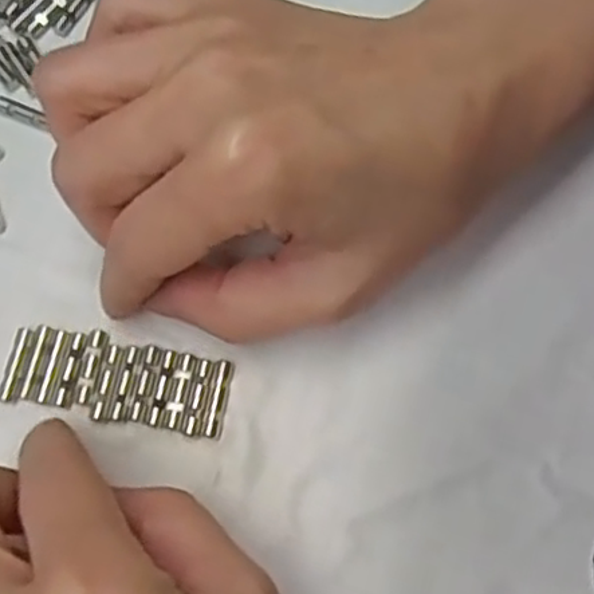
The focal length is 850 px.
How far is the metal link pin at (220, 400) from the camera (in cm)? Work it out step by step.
Endpoints: (227, 360), (211, 439)
Physical size ~ 2.1 cm
Size in the image = sqrt((227 - 211)**2 + (439 - 360)**2) = 81 px
Distance from the camera = focal length * physical size / size in the image = 850 * 2.1 / 81 = 22.0 cm
